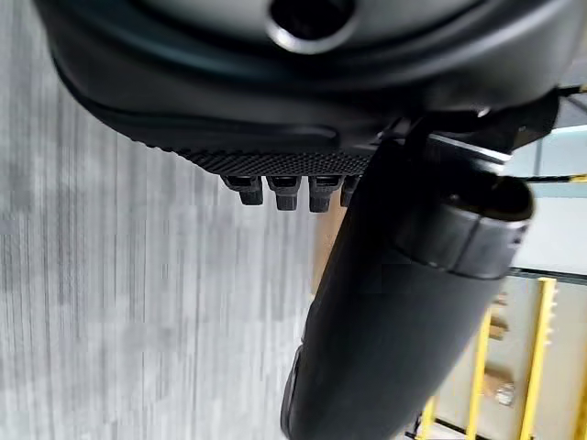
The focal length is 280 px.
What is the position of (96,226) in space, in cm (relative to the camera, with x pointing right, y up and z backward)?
(-46.1, 1.1, -60.7)

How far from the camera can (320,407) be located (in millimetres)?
82

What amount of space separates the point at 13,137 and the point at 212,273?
0.550 m

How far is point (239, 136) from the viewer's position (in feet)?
0.197

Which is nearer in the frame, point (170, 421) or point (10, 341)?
point (10, 341)

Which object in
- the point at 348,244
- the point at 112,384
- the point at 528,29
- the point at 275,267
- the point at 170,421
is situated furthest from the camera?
the point at 275,267

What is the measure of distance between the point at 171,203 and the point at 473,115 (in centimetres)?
79.1

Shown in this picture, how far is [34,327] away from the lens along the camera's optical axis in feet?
1.781

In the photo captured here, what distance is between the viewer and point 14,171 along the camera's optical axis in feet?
1.593

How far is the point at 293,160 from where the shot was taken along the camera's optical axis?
0.294 ft

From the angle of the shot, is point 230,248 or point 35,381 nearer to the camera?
point 35,381

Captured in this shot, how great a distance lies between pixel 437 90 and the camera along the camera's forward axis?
0.160 feet

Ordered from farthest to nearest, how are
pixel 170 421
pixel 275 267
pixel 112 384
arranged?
pixel 275 267 > pixel 170 421 > pixel 112 384

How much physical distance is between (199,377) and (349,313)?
102.4 cm

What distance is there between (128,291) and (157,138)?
29.84 inches

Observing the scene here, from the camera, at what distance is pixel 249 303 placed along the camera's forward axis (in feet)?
3.468

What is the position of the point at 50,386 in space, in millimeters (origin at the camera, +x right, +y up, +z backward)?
(-540, -325, -576)

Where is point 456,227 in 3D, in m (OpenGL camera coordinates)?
(0.029, 0.001, -0.055)

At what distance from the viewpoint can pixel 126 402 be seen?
721mm

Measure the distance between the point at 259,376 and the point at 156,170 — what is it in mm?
916

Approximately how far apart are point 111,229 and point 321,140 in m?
0.726

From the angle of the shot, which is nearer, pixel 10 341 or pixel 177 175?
pixel 10 341

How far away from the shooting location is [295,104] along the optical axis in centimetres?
5.2
